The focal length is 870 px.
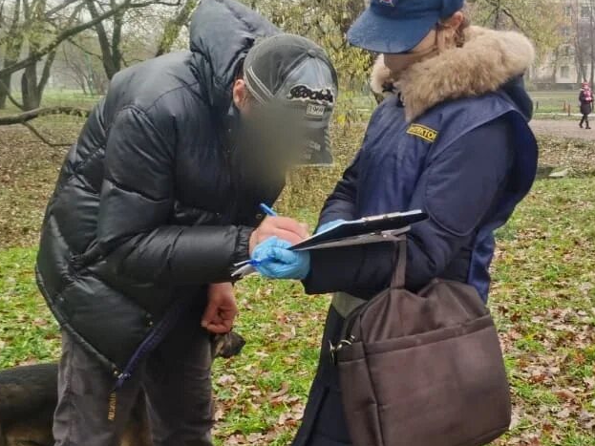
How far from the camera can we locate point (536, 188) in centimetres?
1629

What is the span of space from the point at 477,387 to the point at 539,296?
616cm

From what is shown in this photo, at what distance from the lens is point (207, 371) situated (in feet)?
11.0

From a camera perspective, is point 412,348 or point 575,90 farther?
point 575,90

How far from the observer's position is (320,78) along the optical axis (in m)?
2.56

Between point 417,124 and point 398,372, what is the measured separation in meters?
0.71

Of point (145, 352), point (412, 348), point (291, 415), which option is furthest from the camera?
point (291, 415)

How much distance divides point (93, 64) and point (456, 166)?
40.1m

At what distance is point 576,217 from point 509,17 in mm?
9576

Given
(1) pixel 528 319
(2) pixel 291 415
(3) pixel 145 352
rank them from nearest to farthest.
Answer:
(3) pixel 145 352 → (2) pixel 291 415 → (1) pixel 528 319

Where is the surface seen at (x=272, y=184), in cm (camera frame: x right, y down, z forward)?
(-8, -13, 292)

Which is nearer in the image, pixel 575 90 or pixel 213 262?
pixel 213 262

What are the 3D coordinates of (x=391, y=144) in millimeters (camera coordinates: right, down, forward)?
(278, -232, 2549)

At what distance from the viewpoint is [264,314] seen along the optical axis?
828 centimetres

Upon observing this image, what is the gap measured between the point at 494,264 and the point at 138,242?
7.69 m

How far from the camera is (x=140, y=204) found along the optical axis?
2.68 metres

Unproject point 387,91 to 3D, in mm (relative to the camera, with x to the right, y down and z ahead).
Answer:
(302, -441, 2890)

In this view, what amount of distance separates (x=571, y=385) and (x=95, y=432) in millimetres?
3999

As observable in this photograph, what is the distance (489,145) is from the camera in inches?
93.4

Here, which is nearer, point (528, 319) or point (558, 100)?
point (528, 319)

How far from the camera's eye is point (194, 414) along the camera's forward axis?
3.37 meters

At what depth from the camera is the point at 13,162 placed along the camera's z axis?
2320 centimetres

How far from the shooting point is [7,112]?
3559 centimetres
